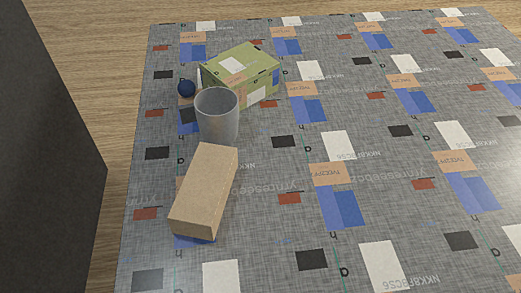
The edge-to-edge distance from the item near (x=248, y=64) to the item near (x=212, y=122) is 0.7 in.
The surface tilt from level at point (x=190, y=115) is 90 degrees.
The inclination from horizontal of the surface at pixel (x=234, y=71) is 0 degrees.
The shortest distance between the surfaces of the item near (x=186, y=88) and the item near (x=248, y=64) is 0.6 in.
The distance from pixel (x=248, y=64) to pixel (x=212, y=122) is 7.6 in.
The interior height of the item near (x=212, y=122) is 3.6 in.
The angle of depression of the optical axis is 49 degrees.
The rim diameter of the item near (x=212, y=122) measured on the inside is 3.2 in.
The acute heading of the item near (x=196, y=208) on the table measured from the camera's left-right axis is 78 degrees.
